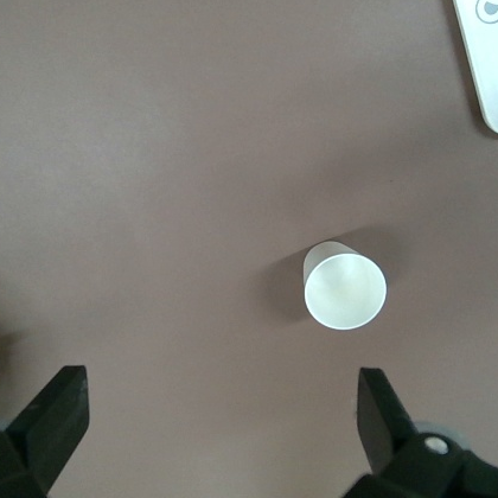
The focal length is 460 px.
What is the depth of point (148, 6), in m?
0.452
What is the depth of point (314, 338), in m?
0.535
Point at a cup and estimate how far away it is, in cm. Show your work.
Location: (357, 279)
Opposite edges: (305, 285), (385, 285)
Size in the image = 385 - 305 = 80 px
Actual size ≈ 8.2 cm
Depth = focal length × actual size / size in the image = 460 × 8.2 / 80 = 47.1 cm
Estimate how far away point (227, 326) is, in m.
0.529
